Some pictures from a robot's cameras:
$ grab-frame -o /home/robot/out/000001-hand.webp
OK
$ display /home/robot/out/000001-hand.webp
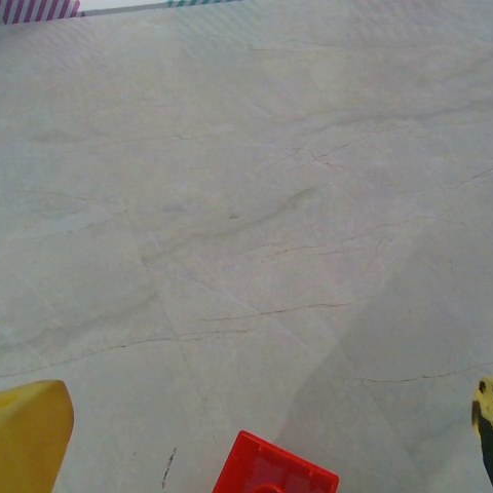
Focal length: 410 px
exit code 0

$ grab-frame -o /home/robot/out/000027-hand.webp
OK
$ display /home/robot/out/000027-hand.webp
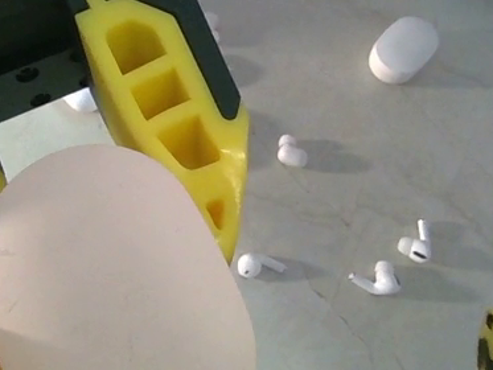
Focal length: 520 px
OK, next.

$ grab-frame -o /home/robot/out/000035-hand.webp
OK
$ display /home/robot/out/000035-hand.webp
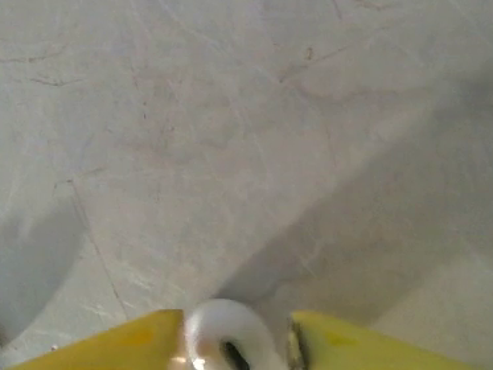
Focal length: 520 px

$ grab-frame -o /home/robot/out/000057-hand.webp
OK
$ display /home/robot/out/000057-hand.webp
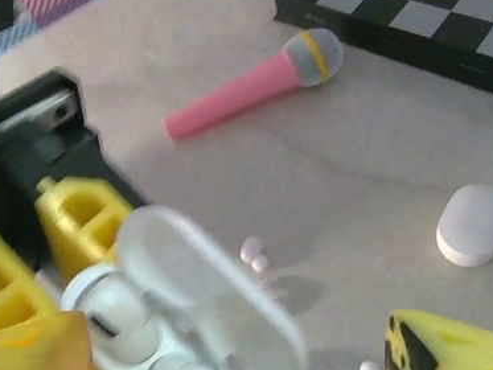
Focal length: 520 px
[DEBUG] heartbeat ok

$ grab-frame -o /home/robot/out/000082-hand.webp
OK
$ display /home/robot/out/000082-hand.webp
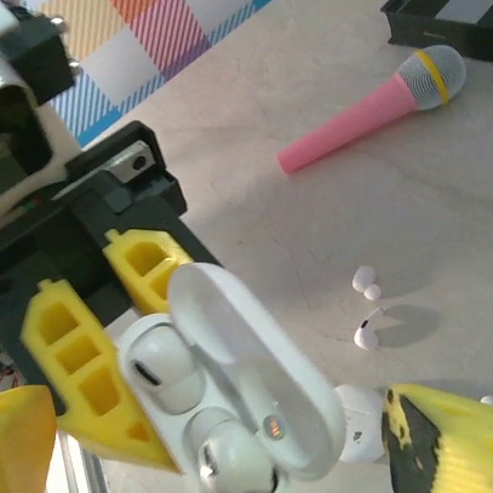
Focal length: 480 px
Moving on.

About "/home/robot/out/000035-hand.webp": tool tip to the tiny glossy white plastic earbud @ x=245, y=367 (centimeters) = 1.4
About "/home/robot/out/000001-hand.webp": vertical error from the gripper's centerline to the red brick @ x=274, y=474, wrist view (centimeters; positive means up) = -3.7
